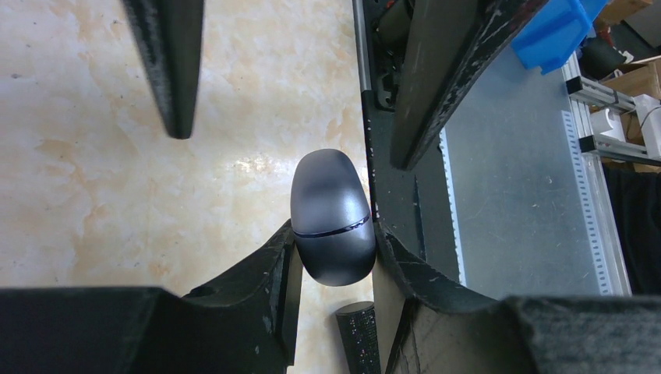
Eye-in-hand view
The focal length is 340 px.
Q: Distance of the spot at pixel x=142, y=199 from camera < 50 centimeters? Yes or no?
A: yes
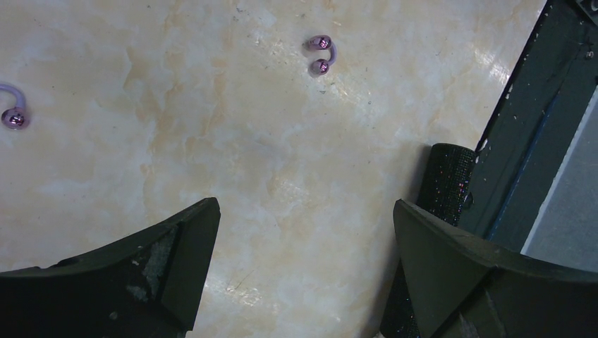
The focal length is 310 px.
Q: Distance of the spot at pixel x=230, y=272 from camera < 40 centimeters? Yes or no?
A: yes
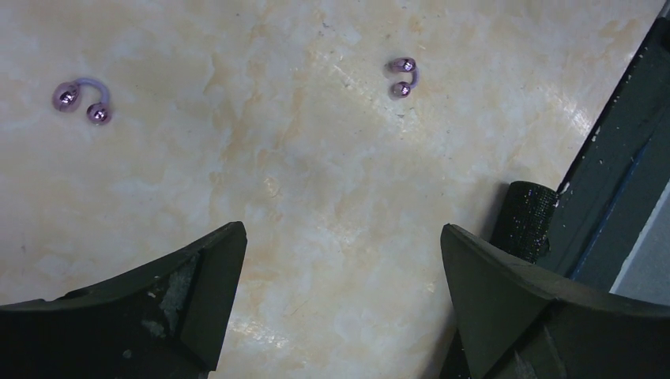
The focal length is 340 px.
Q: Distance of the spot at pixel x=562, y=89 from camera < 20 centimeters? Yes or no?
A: no
